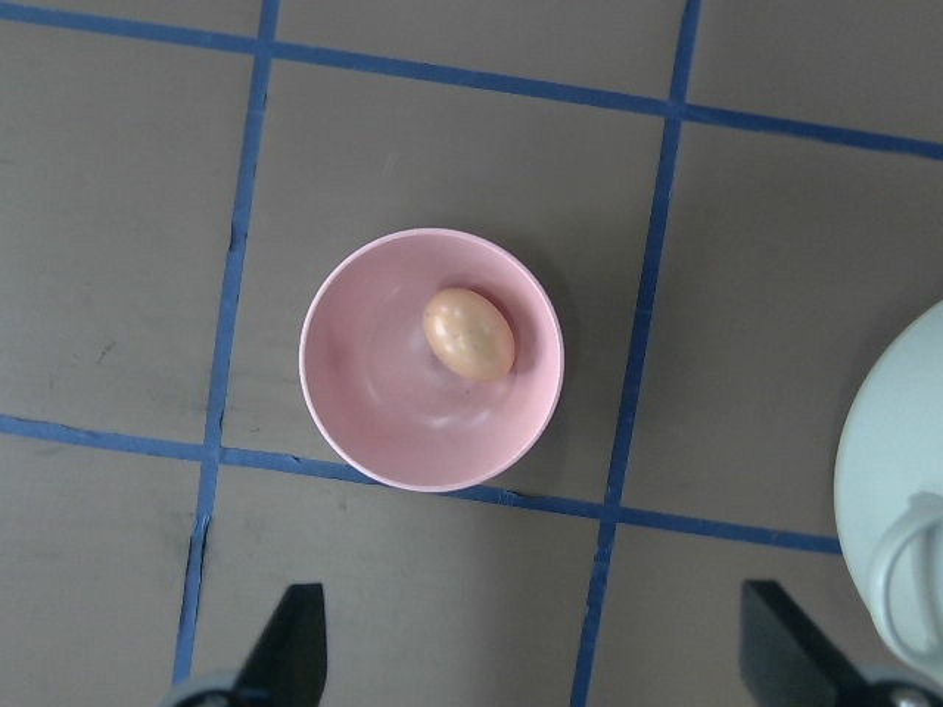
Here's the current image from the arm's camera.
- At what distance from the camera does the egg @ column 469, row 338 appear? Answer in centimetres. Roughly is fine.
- 38 centimetres
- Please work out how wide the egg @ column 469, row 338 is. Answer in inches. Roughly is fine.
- 2 inches
